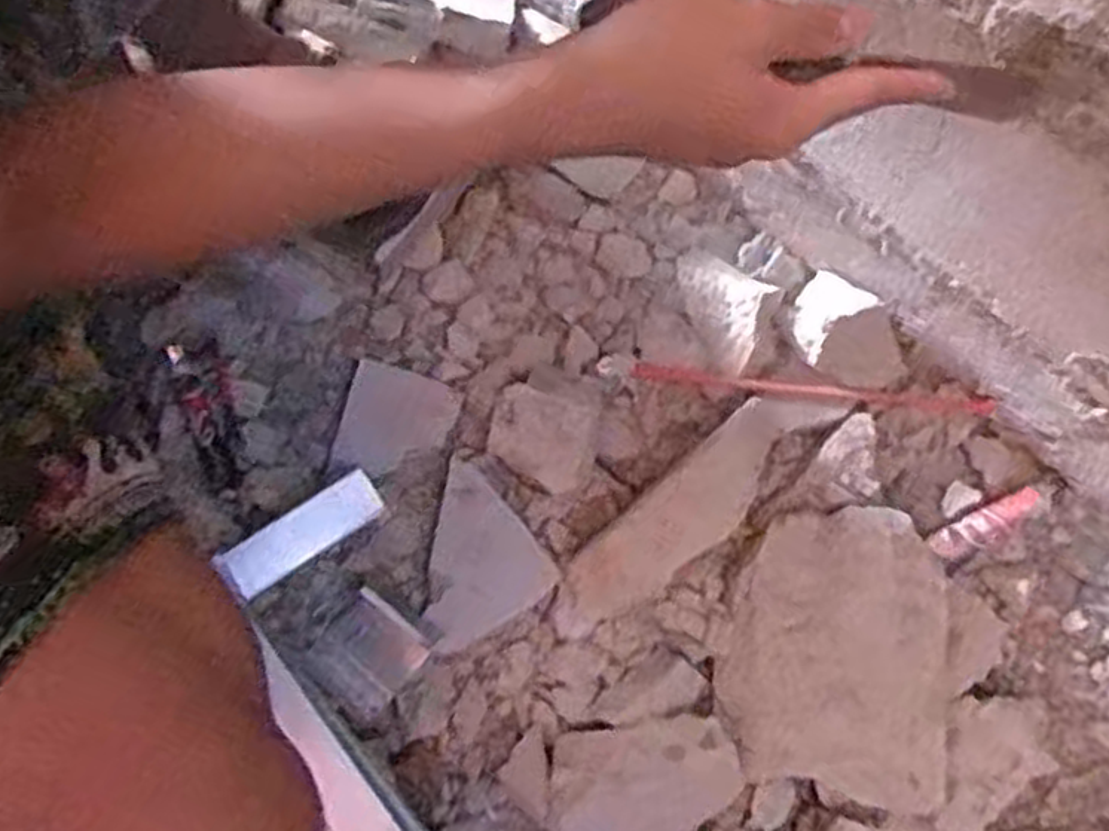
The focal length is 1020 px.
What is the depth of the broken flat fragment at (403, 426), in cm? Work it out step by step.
Endpoints: (409, 370), (376, 478)
Real size: about 8.2 cm
Apparent size = sqrt((409 - 376)^2 + (478 - 370)^2) = 113 px
Depth = focal length * real size / apparent size = 1020 * 8.2 / 113 = 74.0 cm
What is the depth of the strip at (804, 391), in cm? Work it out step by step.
Endpoints: (621, 370), (995, 407)
Real size: about 27.2 cm
Apparent size = sqrt((995 - 621)^2 + (407 - 370)^2) = 376 px
Depth = focal length * real size / apparent size = 1020 * 27.2 / 376 = 73.8 cm
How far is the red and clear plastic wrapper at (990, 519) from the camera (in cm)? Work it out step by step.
Endpoints: (934, 552), (1041, 494)
Real size: about 8.9 cm
Apparent size = sqrt((1041 - 934)^2 + (552 - 494)^2) = 122 px
Depth = focal length * real size / apparent size = 1020 * 8.9 / 122 = 74.4 cm
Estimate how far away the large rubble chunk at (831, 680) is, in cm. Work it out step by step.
Endpoints: (850, 506), (852, 801)
Real size: about 20.2 cm
Apparent size = sqrt((852 - 850)^2 + (801 - 506)^2) = 295 px
Depth = focal length * real size / apparent size = 1020 * 20.2 / 295 = 69.8 cm
